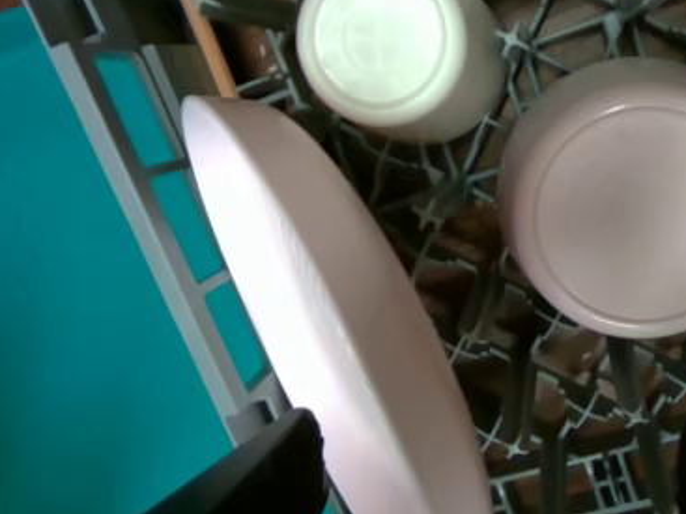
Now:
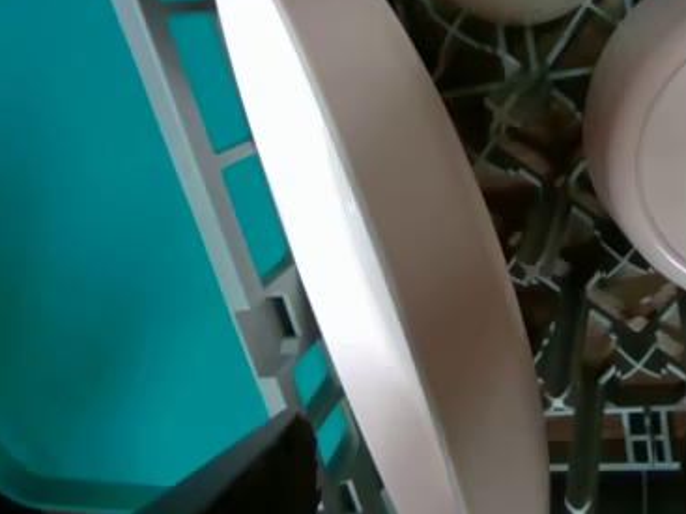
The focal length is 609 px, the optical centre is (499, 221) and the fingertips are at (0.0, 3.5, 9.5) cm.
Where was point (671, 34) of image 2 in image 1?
[543, 138]
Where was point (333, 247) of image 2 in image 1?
[305, 347]
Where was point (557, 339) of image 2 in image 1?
[509, 402]
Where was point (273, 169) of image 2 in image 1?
[247, 288]
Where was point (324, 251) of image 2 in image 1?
[297, 352]
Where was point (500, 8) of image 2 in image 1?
[416, 134]
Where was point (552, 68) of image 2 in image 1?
[469, 172]
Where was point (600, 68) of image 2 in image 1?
[503, 168]
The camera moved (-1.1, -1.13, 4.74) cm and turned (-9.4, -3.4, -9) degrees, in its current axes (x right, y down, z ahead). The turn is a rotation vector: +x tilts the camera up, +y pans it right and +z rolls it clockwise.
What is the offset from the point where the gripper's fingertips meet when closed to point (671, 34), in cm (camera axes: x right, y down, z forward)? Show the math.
Same point in image 1: (543, 138)
Lens distortion: small
Without the rotation = (543, 138) rotated by (9.4, 3.4, 9) degrees = (603, 44)
Shift in x = 603 - 671 = -68 px
Pixels from centre = 603 - 499 = 104 px
Depth = (focal length * move right - pixels from centre * move ahead) / shift = (609 * (-1.1) - 104 * 4.74) / (-68) = (-669.9 - 492.96) / (-68) = -1162.86 / (-68) = 17.1 cm
Right of the camera = (x - centre x) * depth / focal length = (671 - 499) * 17.1 / 609 = 4.8 cm
Down from the camera = (y - centre y) * depth / focal length = (34 - 221) * 17.1 / 609 = -5.3 cm
Offset = (right, down, depth) - fingertips = (4.8, -5.3, 17.1) - (0.0, 3.5, 9.5) = (4.8, -8.8, 7.6) cm
Between the fingers? no
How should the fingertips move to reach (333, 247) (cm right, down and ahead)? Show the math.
Same point in image 1: (305, 347)
Lens distortion: small
Without the rotation = (305, 347) rotated by (9.4, 3.4, 9) degrees = (338, 217)
Shift in y = 217 - 247 = -30 px
Pixels from centre = 217 - 221 = -4 px
Depth = (focal length * move down - pixels from centre * move ahead) / shift = (609 * (-1.13) - (-4) * 4.74) / (-30) = (-688.17 - (-18.96)) / (-30) = -669.21 / (-30) = 22.3 cm
Right of the camera = (x - centre x) * depth / focal length = (333 - 499) * 22.3 / 609 = -6.1 cm
Down from the camera = (y - centre y) * depth / focal length = (247 - 221) * 22.3 / 609 = 1.0 cm
Offset = (right, down, depth) - fingertips = (-6.1, 1.0, 22.3) - (0.0, 3.5, 9.5) = (-6.1, -2.5, 12.8) cm
Between the fingers? no
